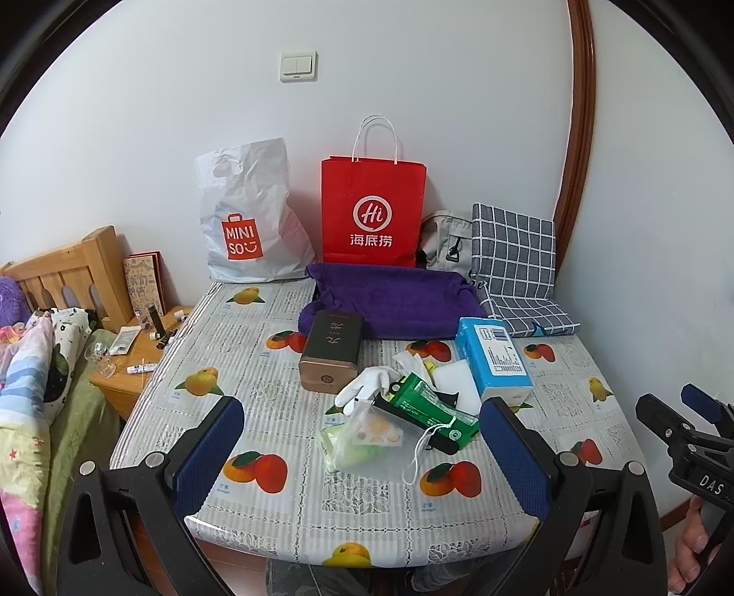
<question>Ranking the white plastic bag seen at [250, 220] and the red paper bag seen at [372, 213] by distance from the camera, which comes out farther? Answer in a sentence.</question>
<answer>From the camera's viewpoint, the farther of the white plastic bag seen at [250, 220] and the red paper bag seen at [372, 213] is the red paper bag.</answer>
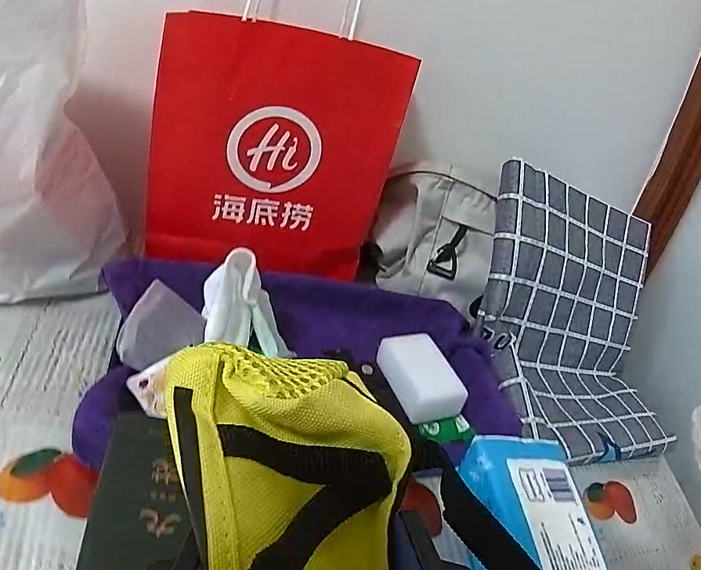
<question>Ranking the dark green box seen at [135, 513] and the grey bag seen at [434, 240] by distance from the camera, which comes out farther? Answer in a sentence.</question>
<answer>From the camera's viewpoint, the farther of the dark green box seen at [135, 513] and the grey bag seen at [434, 240] is the grey bag.</answer>
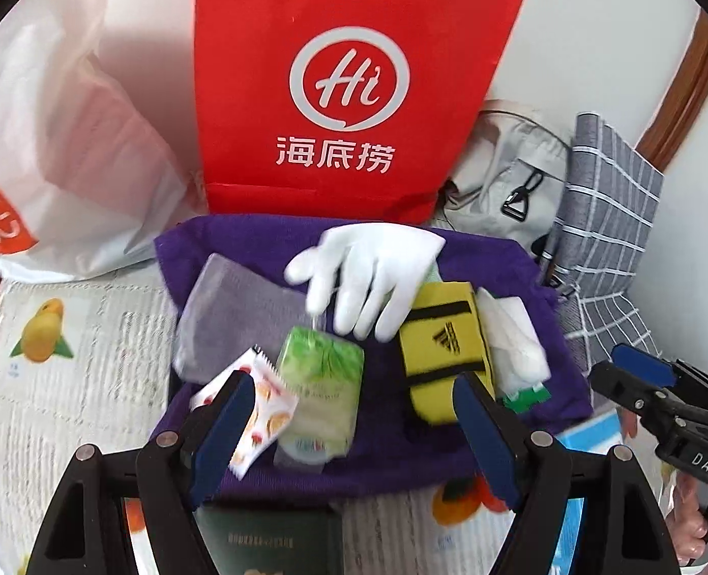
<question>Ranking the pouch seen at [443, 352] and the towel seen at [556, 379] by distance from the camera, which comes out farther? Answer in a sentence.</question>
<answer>From the camera's viewpoint, the farther of the pouch seen at [443, 352] and the towel seen at [556, 379] is the towel.</answer>
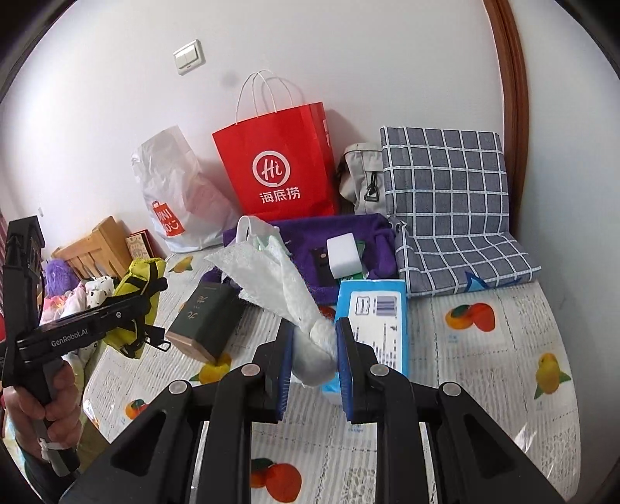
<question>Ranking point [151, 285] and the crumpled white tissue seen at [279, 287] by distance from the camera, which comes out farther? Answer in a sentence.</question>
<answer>From the camera's viewpoint, the farther of point [151, 285] and the crumpled white tissue seen at [279, 287] is point [151, 285].</answer>
